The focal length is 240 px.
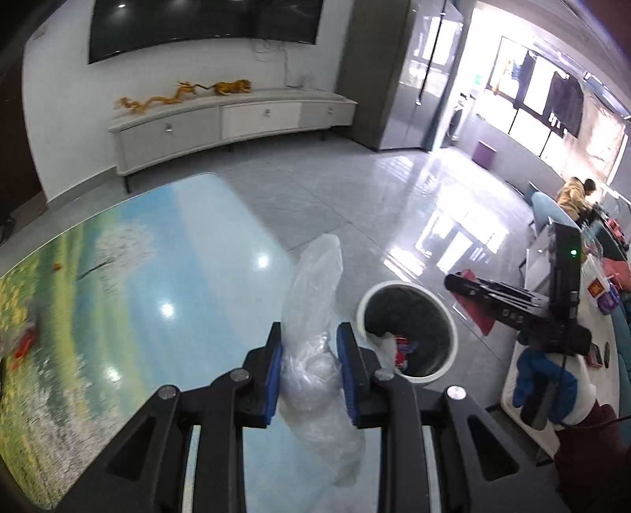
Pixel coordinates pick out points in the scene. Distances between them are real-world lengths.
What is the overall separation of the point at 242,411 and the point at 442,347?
55.6 centimetres

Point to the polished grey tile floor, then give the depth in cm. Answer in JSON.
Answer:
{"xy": [355, 190], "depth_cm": 132.5}

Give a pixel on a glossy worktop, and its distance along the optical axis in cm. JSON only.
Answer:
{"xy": [166, 276], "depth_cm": 22.4}

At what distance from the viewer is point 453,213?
1411mm

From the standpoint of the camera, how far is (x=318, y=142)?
1.769 meters

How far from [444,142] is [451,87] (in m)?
1.010

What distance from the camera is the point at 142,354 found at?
166mm

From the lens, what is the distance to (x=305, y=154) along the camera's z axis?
1.571 m

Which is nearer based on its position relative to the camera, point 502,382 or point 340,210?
point 502,382

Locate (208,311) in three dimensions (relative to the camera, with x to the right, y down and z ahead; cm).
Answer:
(-9.7, 4.2, 20.9)

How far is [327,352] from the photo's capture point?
0.335 ft

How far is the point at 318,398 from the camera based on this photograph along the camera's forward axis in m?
0.089

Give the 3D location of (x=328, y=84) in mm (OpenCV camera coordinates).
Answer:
(140, -1604, 1698)

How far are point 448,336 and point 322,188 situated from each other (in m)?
1.018

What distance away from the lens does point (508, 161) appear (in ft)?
8.269

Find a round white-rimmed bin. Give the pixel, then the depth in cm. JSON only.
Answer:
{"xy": [406, 334], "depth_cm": 60.4}

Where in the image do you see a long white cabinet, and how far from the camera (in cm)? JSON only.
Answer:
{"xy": [221, 122], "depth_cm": 115.9}

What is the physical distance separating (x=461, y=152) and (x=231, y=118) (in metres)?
3.496

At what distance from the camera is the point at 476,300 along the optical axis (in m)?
0.196

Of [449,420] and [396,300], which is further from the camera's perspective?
[396,300]

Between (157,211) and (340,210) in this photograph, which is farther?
(340,210)
